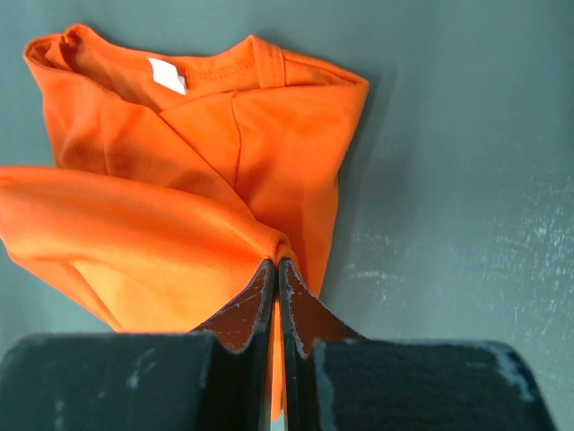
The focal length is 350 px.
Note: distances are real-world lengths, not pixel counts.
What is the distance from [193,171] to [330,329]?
0.531ft

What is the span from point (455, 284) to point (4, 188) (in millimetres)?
266

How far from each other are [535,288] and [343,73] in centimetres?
13.7

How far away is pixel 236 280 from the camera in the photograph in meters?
0.16

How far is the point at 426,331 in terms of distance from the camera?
0.636 ft

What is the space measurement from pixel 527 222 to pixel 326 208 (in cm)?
9.4

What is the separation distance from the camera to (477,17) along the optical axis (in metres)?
0.14

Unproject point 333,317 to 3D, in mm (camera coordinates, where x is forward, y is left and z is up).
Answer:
(87, -11, -24)

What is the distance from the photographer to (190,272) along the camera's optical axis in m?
0.17

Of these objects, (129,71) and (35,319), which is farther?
(35,319)

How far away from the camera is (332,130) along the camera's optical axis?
0.17 m

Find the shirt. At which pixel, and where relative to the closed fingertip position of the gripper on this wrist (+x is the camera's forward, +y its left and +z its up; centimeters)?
[224, 153], offset (5.6, 3.3, 5.8)

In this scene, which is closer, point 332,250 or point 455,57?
point 455,57

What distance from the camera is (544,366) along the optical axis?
17.2cm

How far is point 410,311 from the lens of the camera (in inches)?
7.67

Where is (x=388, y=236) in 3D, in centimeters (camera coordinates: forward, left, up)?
(18.9, -5.5, -1.0)

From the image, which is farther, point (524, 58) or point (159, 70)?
point (159, 70)

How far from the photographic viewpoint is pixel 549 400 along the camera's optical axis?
0.576 feet
